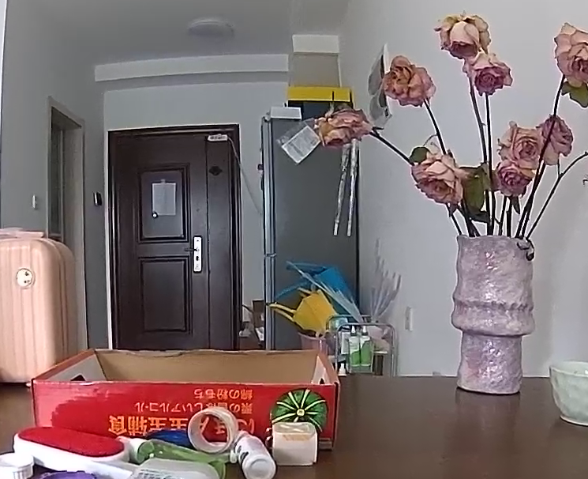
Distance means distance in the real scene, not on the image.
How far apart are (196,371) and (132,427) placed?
228 millimetres

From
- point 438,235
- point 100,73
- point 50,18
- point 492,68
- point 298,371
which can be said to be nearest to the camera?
point 492,68

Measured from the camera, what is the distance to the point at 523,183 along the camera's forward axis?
79.7cm

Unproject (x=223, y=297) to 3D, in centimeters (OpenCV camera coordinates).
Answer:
(-61.9, 51.1, 515.2)

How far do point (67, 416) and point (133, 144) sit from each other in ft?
15.906

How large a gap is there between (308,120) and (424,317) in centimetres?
180.9

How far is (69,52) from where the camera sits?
414.6cm

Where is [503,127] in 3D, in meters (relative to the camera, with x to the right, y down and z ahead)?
(0.500, -0.281, 1.326)

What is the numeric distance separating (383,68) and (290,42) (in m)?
2.135

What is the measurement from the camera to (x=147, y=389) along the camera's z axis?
572 millimetres

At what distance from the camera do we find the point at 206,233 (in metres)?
5.161

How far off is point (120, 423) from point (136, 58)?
4.719 m

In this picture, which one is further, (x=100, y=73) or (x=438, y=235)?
(x=100, y=73)

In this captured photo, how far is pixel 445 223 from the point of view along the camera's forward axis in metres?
1.842

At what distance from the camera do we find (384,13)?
2560 millimetres

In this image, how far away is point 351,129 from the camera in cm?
80.5

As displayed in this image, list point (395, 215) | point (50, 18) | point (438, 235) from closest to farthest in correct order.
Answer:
1. point (438, 235)
2. point (395, 215)
3. point (50, 18)

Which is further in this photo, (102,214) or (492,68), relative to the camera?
(102,214)

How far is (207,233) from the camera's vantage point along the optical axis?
5160 mm

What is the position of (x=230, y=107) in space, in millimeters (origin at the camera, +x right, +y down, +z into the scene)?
(-531, -1200, 5197)

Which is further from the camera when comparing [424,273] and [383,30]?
[383,30]

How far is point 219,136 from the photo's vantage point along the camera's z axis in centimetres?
520.0

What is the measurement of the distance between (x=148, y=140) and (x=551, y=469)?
5.014 m
